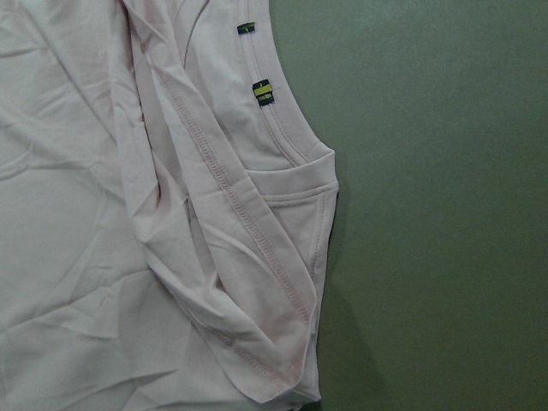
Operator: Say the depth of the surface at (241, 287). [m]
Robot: About 0.252 metres
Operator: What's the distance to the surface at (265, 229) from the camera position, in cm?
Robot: About 25.4 centimetres
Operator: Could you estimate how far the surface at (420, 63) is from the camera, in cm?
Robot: About 24.6 centimetres
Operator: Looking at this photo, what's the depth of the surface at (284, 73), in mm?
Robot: About 267 millimetres
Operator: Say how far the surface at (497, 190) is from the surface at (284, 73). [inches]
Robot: About 5.9 inches
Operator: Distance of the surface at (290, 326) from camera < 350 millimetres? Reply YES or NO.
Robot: YES
